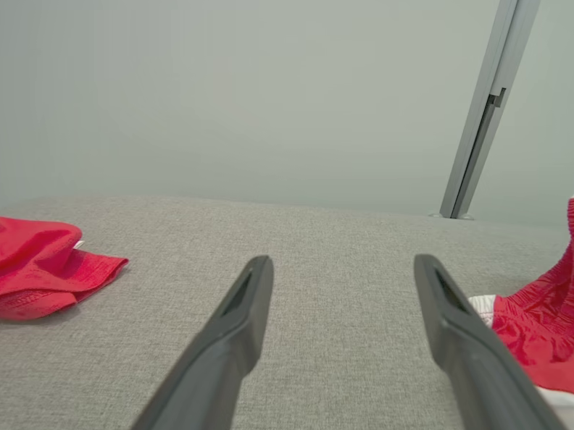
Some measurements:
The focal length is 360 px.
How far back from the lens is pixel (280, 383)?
20.3 cm.
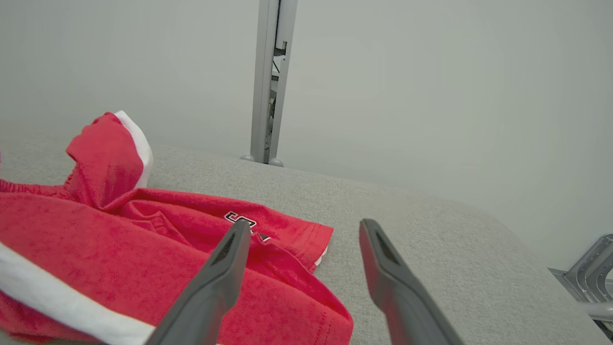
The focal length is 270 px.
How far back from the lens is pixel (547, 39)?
54.9 cm.
